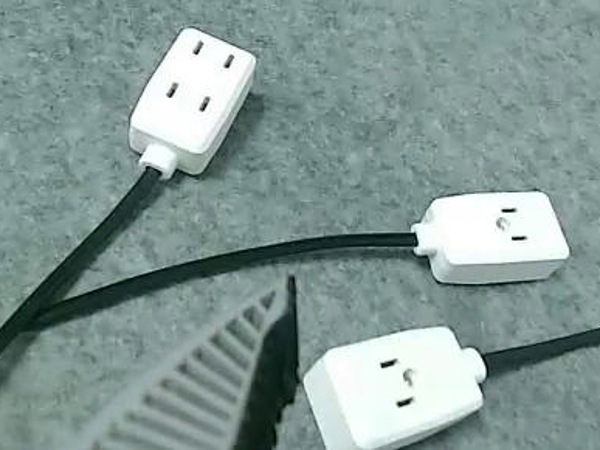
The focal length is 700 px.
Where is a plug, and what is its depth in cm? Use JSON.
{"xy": [383, 393], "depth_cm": 19.5}
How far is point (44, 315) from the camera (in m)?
0.195
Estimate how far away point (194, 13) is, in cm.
28.9
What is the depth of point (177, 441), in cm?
8.5
